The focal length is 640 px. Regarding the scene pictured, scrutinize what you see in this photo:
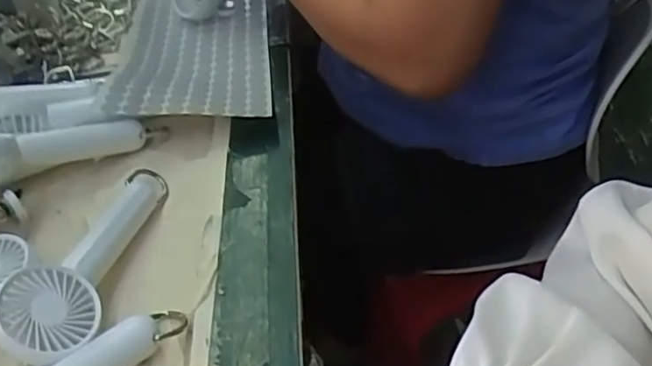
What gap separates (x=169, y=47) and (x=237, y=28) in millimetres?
69

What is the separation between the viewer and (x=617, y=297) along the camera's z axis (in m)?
0.324

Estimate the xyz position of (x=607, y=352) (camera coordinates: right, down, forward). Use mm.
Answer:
(122, 73, 276)

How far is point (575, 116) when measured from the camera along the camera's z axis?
0.591 meters

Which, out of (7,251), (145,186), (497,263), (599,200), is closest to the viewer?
(599,200)

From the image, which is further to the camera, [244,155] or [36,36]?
[36,36]

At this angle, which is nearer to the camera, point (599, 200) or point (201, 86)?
point (599, 200)

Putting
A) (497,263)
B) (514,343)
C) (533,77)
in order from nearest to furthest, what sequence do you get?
(514,343) < (533,77) < (497,263)

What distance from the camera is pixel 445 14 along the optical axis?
42.6cm

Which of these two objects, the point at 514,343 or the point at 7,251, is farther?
the point at 7,251

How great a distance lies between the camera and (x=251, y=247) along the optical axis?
0.425 m

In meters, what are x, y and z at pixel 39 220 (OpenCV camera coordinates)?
(-0.205, 0.027, 0.458)

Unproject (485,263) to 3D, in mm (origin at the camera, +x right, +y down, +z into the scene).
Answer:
(172, 87, 690)

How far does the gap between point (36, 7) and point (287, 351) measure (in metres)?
0.452

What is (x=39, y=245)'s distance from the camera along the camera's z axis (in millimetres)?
441

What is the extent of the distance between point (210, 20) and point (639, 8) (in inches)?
15.92

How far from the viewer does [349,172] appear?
2.133ft

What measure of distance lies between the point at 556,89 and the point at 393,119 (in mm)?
152

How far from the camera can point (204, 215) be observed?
1.469 feet

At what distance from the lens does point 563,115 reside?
0.588m

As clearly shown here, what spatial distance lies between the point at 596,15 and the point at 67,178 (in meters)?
0.457

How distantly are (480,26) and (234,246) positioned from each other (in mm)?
232

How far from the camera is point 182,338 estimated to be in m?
0.369
